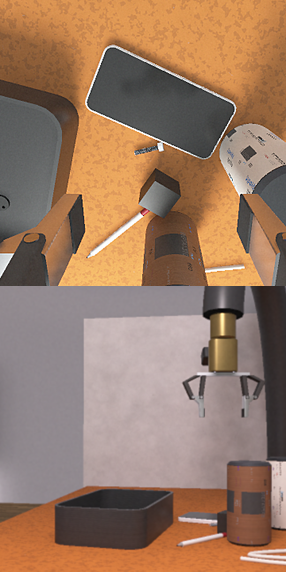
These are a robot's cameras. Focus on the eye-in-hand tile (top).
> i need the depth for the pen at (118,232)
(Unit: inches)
13.9
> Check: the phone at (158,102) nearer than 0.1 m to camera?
Nope
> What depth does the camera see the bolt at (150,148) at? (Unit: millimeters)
315
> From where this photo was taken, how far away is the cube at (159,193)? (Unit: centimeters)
30.2
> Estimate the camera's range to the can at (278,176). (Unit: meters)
0.193
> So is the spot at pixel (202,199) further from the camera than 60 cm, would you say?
Nope
